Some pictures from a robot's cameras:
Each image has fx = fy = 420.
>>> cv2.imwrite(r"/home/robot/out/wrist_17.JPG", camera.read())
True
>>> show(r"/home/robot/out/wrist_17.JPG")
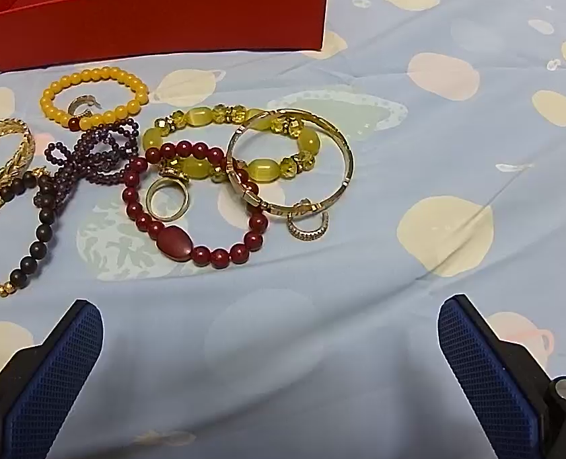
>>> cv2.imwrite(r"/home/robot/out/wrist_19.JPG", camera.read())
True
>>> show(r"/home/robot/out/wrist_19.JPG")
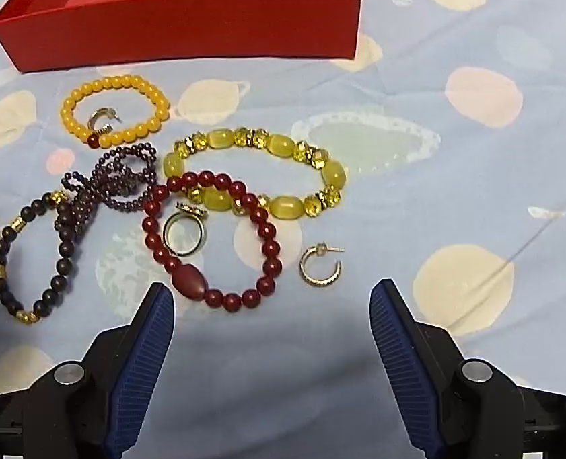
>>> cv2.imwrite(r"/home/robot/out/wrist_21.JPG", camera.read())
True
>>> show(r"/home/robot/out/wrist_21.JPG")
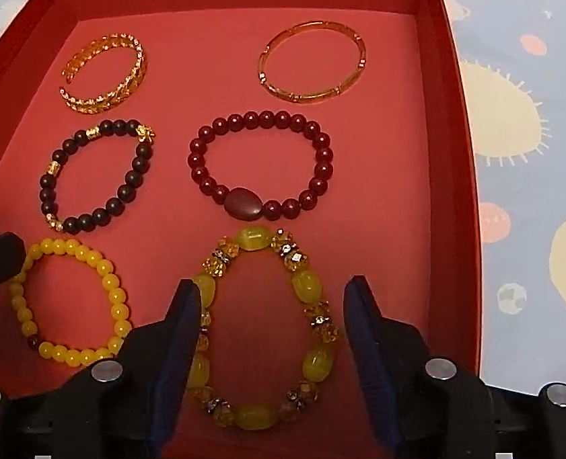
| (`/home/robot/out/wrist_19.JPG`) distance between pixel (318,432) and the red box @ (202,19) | 20.8cm |
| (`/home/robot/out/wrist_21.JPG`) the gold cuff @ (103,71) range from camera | 22.4cm |
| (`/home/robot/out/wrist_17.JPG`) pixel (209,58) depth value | 23.6cm |
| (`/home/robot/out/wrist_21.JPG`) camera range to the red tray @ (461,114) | 13.1cm |
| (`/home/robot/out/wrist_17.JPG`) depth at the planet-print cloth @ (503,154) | 19.5cm |
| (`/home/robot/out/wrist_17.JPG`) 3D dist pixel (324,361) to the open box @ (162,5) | 20.6cm |
